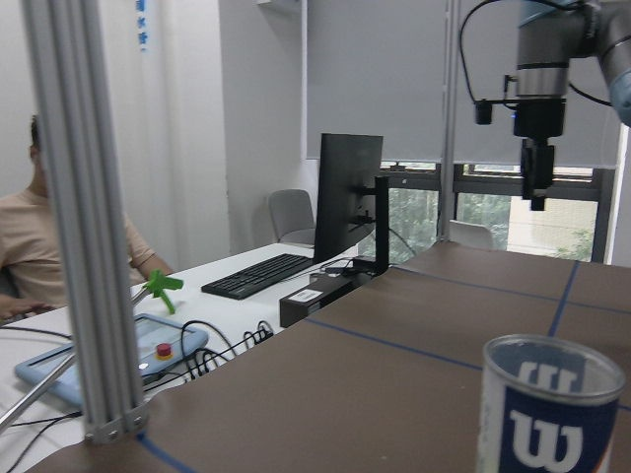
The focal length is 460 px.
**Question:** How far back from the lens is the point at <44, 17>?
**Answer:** 39.8 cm

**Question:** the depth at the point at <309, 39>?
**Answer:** 283.3 cm

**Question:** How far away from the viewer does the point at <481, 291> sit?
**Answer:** 103.2 cm

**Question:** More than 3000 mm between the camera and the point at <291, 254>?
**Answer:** Nope

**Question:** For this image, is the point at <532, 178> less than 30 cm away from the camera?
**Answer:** Nope

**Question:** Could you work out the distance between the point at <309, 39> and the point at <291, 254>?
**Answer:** 175.4 cm

